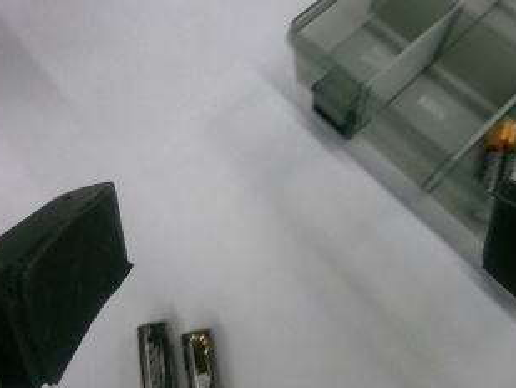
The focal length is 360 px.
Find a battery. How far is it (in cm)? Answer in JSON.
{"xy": [197, 340], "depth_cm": 15.9}
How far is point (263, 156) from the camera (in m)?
0.20
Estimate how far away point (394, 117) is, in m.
0.15
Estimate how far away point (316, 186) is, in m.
0.19
